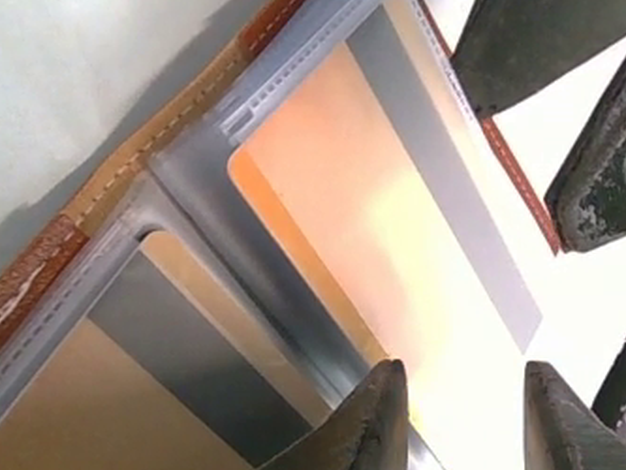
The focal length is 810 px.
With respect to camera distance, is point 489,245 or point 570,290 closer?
point 489,245

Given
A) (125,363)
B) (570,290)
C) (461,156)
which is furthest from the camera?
(570,290)

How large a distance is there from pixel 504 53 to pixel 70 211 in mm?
90

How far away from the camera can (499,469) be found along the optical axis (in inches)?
7.97

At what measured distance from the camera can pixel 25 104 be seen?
123 millimetres

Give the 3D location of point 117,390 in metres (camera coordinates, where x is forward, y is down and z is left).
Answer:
(0.118, 0.022, 0.026)

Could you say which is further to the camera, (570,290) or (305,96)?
(570,290)

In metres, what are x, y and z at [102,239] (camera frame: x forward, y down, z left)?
(0.121, 0.001, 0.029)

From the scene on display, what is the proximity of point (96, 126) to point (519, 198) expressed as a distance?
0.12m

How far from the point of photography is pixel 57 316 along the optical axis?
0.12 m

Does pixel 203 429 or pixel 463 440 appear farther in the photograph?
pixel 463 440

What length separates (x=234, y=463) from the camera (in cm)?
13.0

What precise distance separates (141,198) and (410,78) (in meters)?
0.07

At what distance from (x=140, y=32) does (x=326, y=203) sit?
4.1 cm

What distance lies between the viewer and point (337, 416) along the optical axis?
0.373 ft

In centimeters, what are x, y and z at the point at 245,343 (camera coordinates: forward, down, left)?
(13.4, 1.8, 1.0)

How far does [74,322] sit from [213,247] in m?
0.03

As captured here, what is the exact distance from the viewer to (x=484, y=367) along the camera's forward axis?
0.20 metres

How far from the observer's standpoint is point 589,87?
0.25m

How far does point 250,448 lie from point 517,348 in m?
0.10

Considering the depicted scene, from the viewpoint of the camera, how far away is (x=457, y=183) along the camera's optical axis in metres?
0.18

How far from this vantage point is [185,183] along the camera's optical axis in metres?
0.13

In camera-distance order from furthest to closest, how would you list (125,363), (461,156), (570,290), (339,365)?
(570,290)
(461,156)
(339,365)
(125,363)
